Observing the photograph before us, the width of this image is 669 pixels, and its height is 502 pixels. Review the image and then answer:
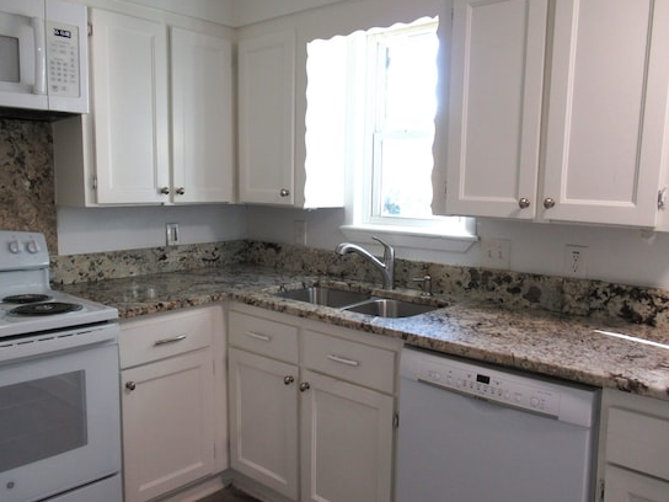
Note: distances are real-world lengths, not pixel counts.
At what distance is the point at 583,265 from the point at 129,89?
1.99 meters

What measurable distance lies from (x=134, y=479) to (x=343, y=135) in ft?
5.86

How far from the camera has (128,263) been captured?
2732mm

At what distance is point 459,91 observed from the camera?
1970mm

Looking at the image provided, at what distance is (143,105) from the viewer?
2.48m

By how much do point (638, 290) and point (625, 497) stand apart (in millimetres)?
767

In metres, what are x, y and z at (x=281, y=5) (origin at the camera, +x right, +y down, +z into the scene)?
(-0.26, -1.18, 2.68)

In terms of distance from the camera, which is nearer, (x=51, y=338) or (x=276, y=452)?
(x=51, y=338)

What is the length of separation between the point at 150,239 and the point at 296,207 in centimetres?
79

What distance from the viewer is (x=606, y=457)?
1422 mm

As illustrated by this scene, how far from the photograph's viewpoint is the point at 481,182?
6.40 feet

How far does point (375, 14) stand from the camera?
92.0 inches

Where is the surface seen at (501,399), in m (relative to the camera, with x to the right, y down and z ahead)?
(0.46, 0.41, 1.55)

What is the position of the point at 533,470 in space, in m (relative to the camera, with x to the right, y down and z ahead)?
(0.54, 0.60, 1.52)

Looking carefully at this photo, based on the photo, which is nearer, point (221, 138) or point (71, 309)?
point (71, 309)

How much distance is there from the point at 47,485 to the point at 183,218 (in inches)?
58.5

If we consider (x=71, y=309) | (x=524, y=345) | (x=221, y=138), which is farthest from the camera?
(x=221, y=138)

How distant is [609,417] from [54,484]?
1743mm

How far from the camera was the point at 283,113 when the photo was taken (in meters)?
2.67

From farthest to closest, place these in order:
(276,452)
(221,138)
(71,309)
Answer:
(221,138) → (276,452) → (71,309)

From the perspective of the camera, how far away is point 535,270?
84.8 inches

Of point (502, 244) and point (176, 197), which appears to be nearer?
point (502, 244)

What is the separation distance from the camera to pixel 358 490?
80.0 inches
